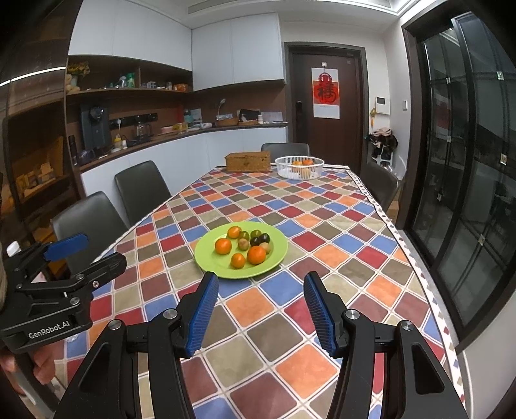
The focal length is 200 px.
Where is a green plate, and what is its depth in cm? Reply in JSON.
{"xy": [208, 259], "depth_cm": 43.7}
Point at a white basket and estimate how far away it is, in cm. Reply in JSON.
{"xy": [287, 170], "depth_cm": 95.7}
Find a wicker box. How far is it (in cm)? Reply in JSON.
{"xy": [253, 160], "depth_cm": 107.8}
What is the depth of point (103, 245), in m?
0.732
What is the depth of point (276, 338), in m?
0.271
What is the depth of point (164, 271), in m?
0.415
